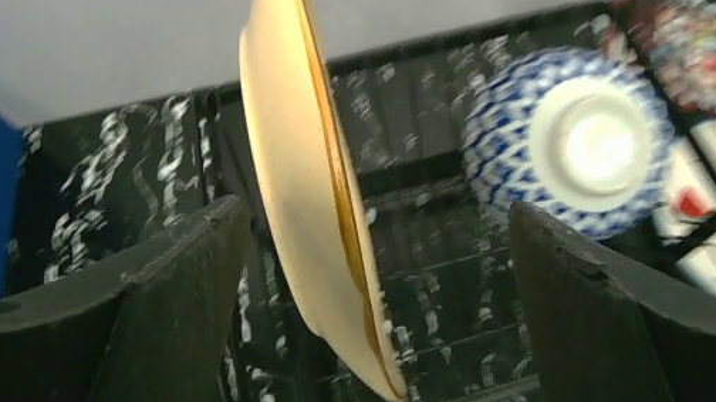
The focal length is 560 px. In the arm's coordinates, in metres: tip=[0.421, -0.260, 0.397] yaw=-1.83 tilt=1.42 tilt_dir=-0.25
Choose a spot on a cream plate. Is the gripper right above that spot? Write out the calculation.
Cream plate: at (311, 205)
Spot straight below the gripper: (402, 393)
Error right in the image ≈ -0.020 m
Error up in the image ≈ 0.006 m
Image right, in the arm's axes = (cos(yaw), sin(yaw)) = (cos(-1.83), sin(-1.83)) = (-0.256, -0.967)
Image up, in the arm's axes = (-sin(yaw), cos(yaw)) = (0.967, -0.256)
Move = error right × image right + error up × image up = -0.020 × (-0.256, -0.967) + 0.006 × (0.967, -0.256) = (0.011, 0.018) m
Target = tip + move = (0.421, -0.260) + (0.011, 0.018) = (0.432, -0.242) m
Distance to move = √(0.011² + 0.018²) = 0.021 m
Lined up (within 0.02 m)? 0.021 ≥ 0.02, so no
